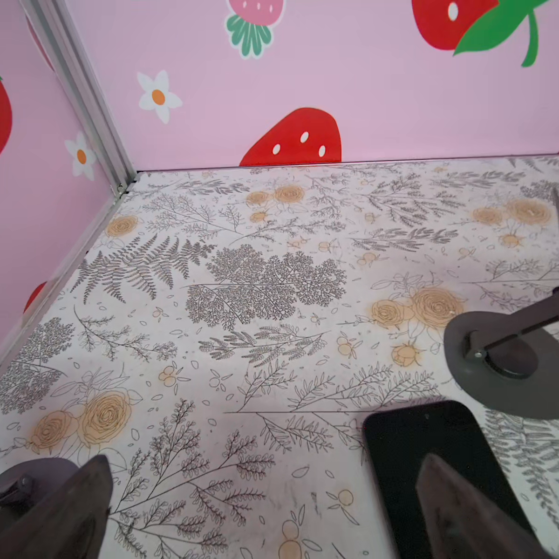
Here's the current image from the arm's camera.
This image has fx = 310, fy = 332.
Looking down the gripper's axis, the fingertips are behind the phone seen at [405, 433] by 3 inches.
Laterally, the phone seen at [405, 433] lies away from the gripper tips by 4 inches right.
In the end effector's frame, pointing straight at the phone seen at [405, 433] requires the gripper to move down.
